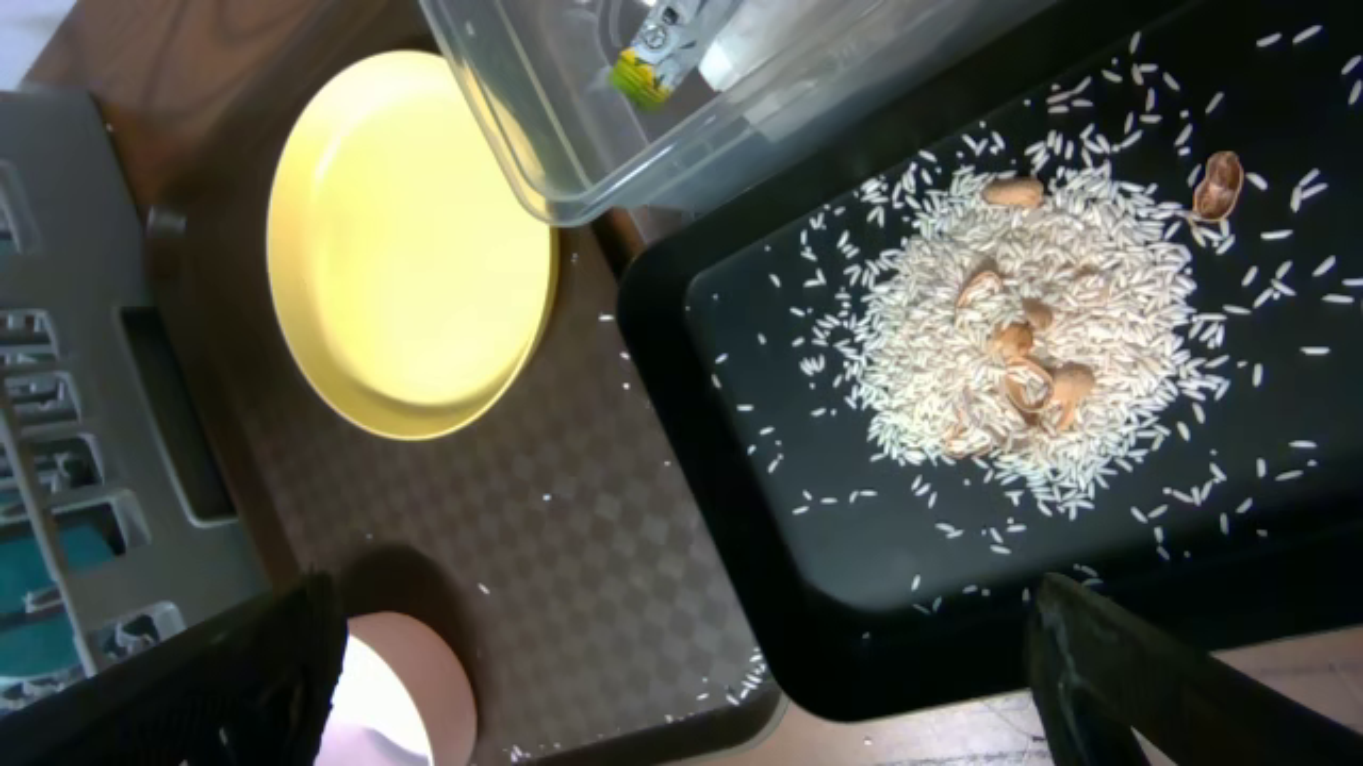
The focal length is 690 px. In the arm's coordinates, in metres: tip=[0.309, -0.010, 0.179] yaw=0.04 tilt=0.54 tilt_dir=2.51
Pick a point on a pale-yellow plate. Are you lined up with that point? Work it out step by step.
Pale-yellow plate: at (414, 262)
Spot straight below the gripper: (882, 428)
Error right in the picture ~ -0.233 m
Error up in the picture ~ 0.066 m
Picture right, in the arm's axes = (cos(yaw), sin(yaw)) = (cos(0.04), sin(0.04)) = (0.999, 0.040)
Picture up, in the arm's axes = (-sin(yaw), cos(yaw)) = (-0.040, 0.999)
Move = error right * picture right + error up * picture up = -0.233 * (0.999, 0.040) + 0.066 * (-0.040, 0.999) = (-0.235, 0.057) m
Goal = tip + move = (0.309, -0.010) + (-0.235, 0.057) = (0.074, 0.047) m
Distance to move = sqrt((-0.235)**2 + 0.057**2) = 0.242 m
Lined up (within 0.02 m)? 0.242 >= 0.02, so no
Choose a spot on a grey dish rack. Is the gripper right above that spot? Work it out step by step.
Grey dish rack: at (107, 464)
Spot straight below the gripper: (882, 428)
Error right in the picture ~ -0.412 m
Error up in the picture ~ -0.046 m
Picture right, in the arm's axes = (cos(yaw), sin(yaw)) = (cos(0.04), sin(0.04)) = (0.999, 0.040)
Picture up, in the arm's axes = (-sin(yaw), cos(yaw)) = (-0.040, 0.999)
Move = error right * picture right + error up * picture up = -0.412 * (0.999, 0.040) + (-0.046) * (-0.040, 0.999) = (-0.410, -0.062) m
Goal = tip + move = (0.309, -0.010) + (-0.410, -0.062) = (-0.101, -0.072) m
Distance to move = sqrt((-0.410)**2 + (-0.062)**2) = 0.415 m
Lined up (within 0.02 m)? 0.415 >= 0.02, so no
